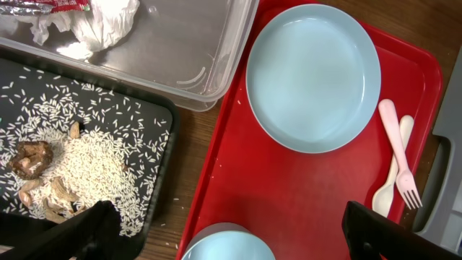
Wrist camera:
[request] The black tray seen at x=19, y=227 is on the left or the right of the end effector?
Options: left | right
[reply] left
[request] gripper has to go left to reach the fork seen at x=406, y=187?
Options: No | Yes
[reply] No
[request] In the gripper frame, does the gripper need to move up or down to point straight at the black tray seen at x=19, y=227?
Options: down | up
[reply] down
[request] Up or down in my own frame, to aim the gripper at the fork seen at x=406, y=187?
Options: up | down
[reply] down
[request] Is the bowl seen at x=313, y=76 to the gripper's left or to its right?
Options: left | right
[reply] right
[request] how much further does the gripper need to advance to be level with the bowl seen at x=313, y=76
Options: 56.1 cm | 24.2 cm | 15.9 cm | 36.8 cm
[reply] 24.2 cm
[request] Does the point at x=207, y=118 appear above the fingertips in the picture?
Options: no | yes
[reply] yes
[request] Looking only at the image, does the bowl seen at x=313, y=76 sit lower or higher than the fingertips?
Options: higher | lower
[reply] higher
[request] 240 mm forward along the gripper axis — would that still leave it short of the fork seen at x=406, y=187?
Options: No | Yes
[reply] No
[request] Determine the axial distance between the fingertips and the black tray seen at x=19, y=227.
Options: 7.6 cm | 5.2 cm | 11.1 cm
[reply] 11.1 cm
